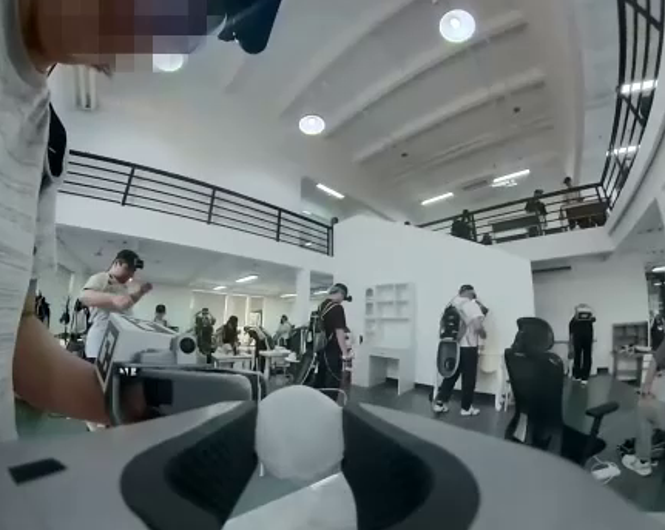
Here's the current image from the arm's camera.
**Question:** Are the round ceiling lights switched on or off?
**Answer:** Switched on.

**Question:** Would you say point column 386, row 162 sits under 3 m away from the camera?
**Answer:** no

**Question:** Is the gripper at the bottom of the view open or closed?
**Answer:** The gripper is open, as its two dark jaws are apart with a rounded white object visible between them.

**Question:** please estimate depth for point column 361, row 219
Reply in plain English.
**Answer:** Maybe 5.32 m.

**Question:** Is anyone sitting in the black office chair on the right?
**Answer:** No, it is unoccupied.

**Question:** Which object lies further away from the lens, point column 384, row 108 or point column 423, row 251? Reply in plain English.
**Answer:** I think point column 384, row 108.

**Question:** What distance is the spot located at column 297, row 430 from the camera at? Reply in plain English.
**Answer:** That's 0.09 m.

